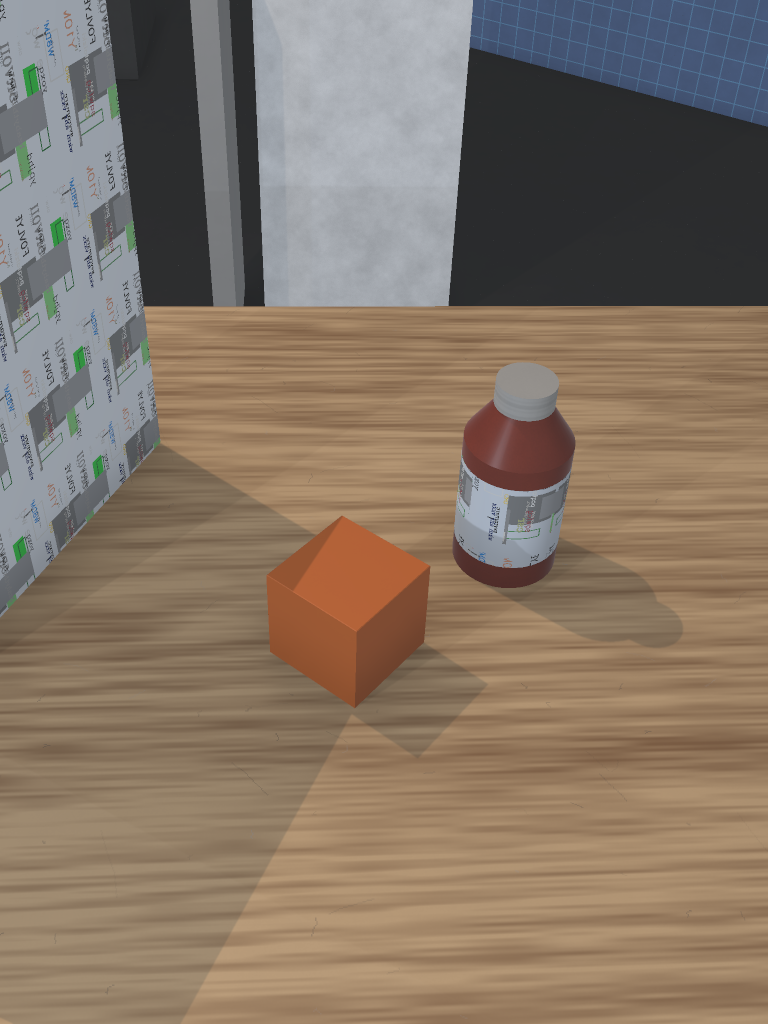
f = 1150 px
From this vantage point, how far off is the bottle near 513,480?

Approx. 21.8 inches

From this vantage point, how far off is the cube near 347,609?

Approx. 20.3 inches

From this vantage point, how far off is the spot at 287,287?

Approx. 88.4 inches

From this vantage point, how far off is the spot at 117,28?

Approx. 120.8 inches

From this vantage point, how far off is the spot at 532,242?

Approx. 101.1 inches

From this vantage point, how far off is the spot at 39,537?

Approx. 23.2 inches

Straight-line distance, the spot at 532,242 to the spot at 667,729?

Approx. 84.9 inches

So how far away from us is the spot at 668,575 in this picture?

Approx. 24.2 inches

